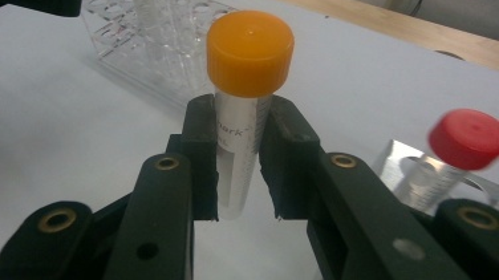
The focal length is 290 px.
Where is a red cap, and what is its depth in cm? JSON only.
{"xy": [465, 134], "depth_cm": 9.9}
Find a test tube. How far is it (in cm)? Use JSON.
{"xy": [250, 43], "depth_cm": 5.7}
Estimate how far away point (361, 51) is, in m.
0.337
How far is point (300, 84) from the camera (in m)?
0.306
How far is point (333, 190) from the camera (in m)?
0.065
